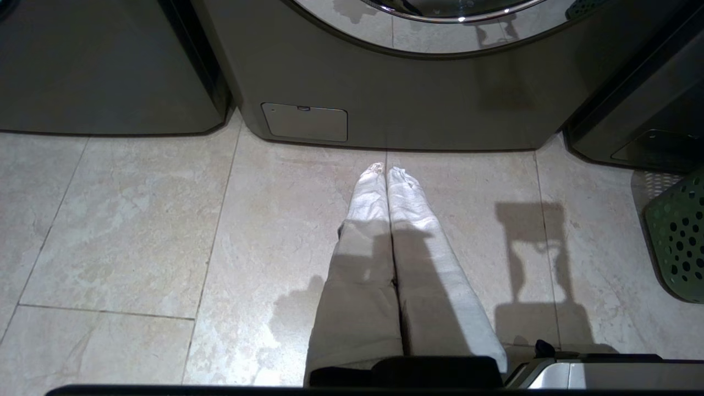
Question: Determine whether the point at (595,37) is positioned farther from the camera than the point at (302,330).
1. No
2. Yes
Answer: 1. No

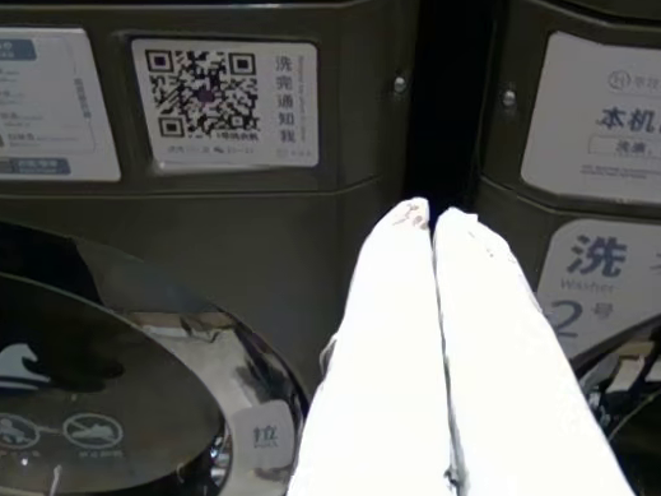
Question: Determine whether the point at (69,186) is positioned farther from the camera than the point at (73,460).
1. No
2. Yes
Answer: 1. No

